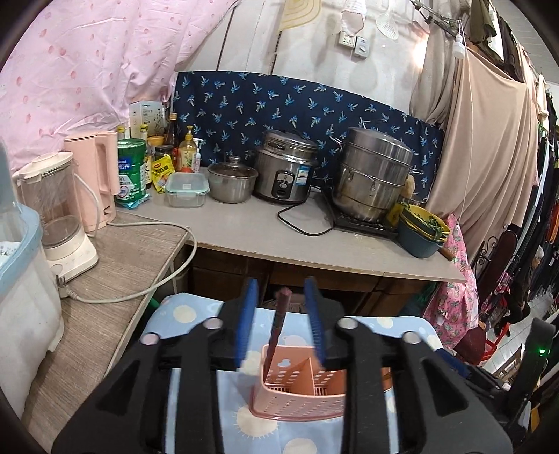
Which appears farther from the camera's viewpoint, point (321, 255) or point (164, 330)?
point (321, 255)

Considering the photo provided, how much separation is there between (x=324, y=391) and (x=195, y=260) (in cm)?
57.5

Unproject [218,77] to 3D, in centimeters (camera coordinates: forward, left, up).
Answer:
(80.9, 29.2, 70.9)

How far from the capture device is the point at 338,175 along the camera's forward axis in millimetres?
793

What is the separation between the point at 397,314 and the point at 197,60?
1.704 metres

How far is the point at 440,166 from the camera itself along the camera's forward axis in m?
0.884

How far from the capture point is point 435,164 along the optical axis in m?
0.910

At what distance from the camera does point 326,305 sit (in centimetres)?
9.6

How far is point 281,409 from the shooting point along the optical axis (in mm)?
205

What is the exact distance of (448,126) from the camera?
80.0cm

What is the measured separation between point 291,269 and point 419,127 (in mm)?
991

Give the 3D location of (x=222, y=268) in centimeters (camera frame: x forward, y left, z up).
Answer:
(71.7, 20.1, -14.5)

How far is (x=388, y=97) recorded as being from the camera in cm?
93.8

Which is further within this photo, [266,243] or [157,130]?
[157,130]

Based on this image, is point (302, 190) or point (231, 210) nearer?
point (231, 210)

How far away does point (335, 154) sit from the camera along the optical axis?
100.9 cm

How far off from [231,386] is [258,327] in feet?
0.451

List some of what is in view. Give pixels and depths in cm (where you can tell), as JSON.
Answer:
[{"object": "grey counter", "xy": [279, 238], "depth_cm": 63.2}, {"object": "plastic bin", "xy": [21, 279]}, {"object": "small pot", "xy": [230, 178], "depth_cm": 70.9}, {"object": "dark red chopstick", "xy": [277, 328]}, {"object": "blender", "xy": [59, 217]}, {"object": "rice cooker", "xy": [285, 167], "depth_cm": 75.4}]
